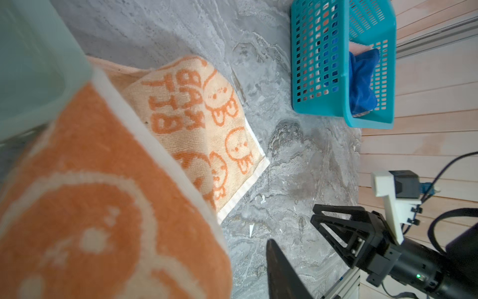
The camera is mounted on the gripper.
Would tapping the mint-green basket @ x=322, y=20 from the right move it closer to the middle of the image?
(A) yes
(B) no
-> A
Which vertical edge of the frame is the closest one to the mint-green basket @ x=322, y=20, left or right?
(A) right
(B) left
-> A
